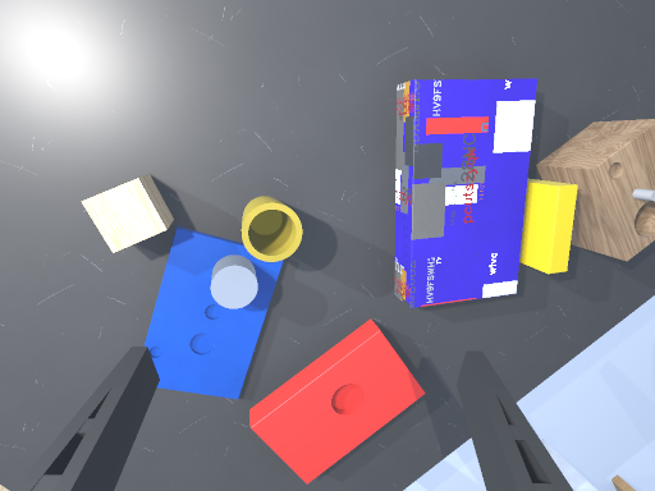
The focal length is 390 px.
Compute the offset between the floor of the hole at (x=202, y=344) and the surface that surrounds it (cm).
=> 0.3 cm
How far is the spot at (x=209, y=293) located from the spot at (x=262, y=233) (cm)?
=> 7.3 cm
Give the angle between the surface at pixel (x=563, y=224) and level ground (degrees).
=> 0°
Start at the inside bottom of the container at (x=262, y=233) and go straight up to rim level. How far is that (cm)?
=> 5.9 cm
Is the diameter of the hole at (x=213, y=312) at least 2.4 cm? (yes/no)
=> no
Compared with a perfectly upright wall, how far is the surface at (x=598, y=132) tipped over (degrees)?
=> 0°
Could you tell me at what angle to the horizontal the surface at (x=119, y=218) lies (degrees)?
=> 0°
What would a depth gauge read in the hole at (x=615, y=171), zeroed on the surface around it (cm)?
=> 0.6 cm
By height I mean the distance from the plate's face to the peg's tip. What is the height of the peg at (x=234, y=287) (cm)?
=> 3.3 cm
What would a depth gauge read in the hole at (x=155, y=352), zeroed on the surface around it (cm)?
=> 0.3 cm
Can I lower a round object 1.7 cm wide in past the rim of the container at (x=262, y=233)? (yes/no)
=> yes
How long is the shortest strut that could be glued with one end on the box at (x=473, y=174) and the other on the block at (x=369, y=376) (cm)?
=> 3.5 cm
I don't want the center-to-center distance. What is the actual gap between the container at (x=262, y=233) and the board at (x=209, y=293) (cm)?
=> 0.8 cm
